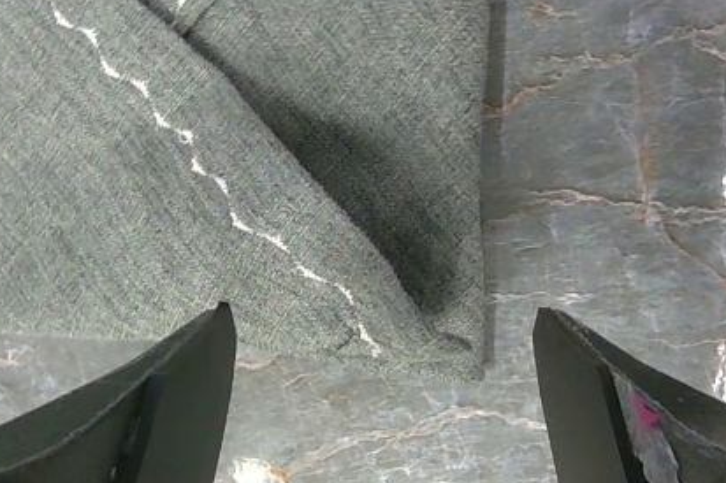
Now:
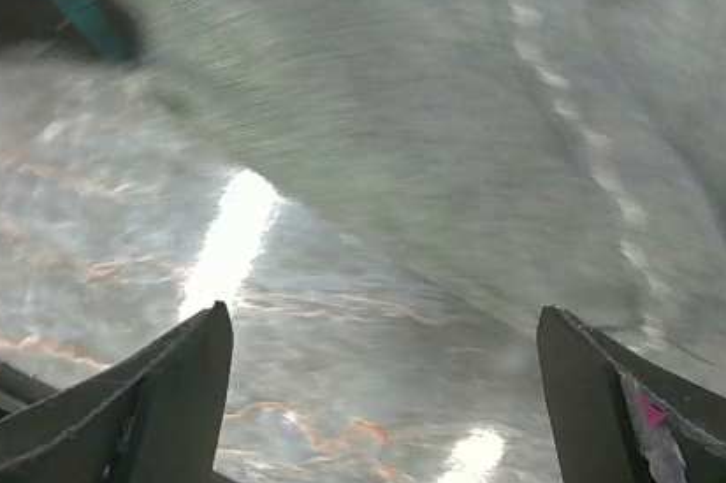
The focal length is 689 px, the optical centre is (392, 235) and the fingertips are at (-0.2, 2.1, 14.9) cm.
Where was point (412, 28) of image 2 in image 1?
[79, 155]
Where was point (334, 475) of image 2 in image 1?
out of view
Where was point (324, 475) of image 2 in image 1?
out of view
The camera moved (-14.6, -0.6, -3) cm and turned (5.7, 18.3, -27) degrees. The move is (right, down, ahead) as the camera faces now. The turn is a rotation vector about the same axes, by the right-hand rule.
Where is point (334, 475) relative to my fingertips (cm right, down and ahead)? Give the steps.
Match in image 1: out of view, so can't triangulate
Depth ≈ 23.8 cm
Right of the camera = (x − centre x) × depth ÷ focal length = (334 − 392) × 23.8 ÷ 689 = -2.0 cm
Down from the camera = (y − centre y) × depth ÷ focal length = (475 − 235) × 23.8 ÷ 689 = 8.3 cm
From the fingertips = (right, down, depth) − fingertips = (-2.0, 8.3, 23.8) − (-0.2, 2.1, 14.9) = (-1.8, 6.2, 8.9) cm
Between the fingers? no
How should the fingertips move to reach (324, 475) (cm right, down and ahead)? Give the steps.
Match in image 1: out of view, so can't triangulate
Depth ≈ 23.9 cm
Right of the camera = (x − centre x) × depth ÷ focal length = (324 − 392) × 23.9 ÷ 689 = -2.4 cm
Down from the camera = (y − centre y) × depth ÷ focal length = (475 − 235) × 23.9 ÷ 689 = 8.3 cm
From the fingertips = (right, down, depth) − fingertips = (-2.4, 8.3, 23.9) − (-0.2, 2.1, 14.9) = (-2.2, 6.2, 9.0) cm
Between the fingers? no
